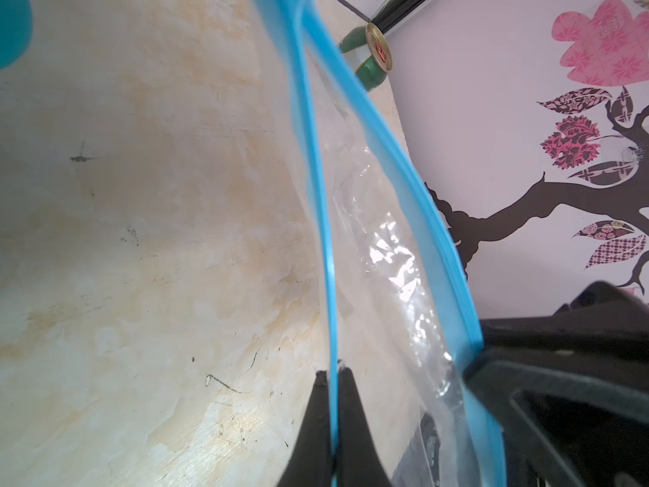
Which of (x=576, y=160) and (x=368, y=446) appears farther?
(x=576, y=160)

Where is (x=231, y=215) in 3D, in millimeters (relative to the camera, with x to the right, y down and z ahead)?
(-90, -26, 266)

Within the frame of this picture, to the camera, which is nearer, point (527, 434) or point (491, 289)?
point (527, 434)

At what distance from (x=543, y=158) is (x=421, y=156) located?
0.788 feet

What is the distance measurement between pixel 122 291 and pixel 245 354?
11.1cm

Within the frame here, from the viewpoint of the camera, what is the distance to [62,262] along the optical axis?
177mm

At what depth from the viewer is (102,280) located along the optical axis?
19.0 cm

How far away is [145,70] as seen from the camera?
23.0 centimetres

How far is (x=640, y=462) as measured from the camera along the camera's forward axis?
0.297ft

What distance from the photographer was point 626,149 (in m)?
0.436

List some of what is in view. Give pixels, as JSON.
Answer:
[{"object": "zipper", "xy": [326, 253]}]

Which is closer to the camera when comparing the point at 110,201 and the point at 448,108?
the point at 110,201

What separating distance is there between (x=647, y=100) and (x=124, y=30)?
0.708 m

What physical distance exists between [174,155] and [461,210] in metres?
0.591

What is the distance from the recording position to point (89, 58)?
20.3 cm

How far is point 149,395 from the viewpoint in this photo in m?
0.199

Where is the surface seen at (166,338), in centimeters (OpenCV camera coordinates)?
(-11.9, 6.6, 21.2)

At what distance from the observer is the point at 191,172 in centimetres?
24.6
